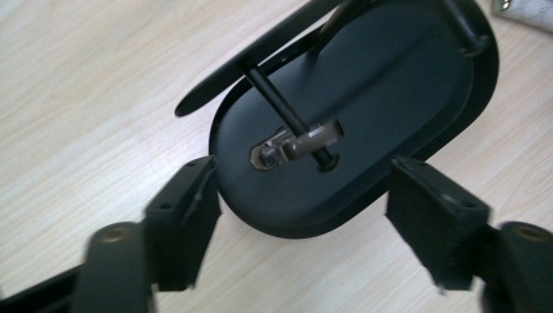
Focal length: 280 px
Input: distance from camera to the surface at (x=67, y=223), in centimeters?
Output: 24.3 cm
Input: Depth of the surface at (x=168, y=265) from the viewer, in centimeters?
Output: 7.1 cm
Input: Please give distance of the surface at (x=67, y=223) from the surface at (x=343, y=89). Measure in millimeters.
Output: 277 mm
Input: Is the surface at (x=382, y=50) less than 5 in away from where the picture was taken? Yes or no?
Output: no
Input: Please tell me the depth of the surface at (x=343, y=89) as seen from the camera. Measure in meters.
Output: 0.274 m
